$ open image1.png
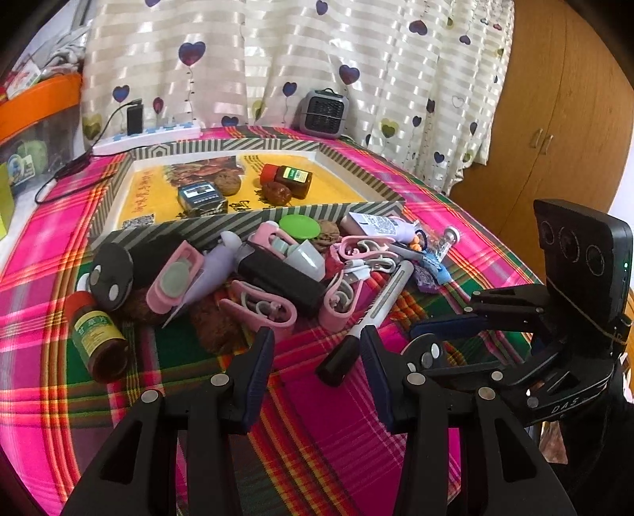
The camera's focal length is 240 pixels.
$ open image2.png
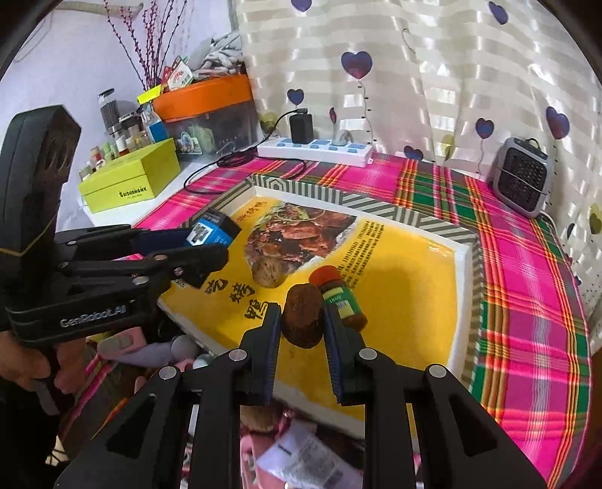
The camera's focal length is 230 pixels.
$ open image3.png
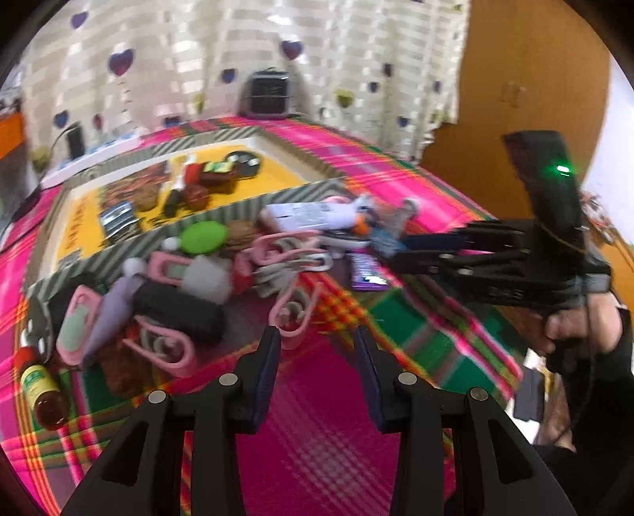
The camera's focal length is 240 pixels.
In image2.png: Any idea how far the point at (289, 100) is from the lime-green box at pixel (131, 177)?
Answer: 421 mm
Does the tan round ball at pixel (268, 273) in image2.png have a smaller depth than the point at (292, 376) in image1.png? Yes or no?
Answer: no
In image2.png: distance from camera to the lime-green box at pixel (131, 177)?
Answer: 385 mm
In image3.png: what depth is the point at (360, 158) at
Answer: 379 mm
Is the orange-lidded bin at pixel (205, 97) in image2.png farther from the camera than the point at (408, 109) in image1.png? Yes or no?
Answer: no
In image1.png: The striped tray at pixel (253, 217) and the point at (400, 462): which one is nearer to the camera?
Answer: the point at (400, 462)
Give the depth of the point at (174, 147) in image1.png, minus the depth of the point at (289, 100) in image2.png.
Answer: -211 mm
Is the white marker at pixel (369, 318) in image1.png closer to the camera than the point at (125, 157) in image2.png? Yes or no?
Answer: yes
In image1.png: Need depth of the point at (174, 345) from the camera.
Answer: 124 mm
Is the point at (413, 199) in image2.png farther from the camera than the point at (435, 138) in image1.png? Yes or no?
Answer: no
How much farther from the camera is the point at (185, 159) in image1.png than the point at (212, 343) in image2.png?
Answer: 128 mm
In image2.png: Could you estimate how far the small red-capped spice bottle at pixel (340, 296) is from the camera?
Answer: 164 mm
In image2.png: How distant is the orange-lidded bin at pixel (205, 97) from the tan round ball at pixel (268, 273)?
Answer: 450 mm
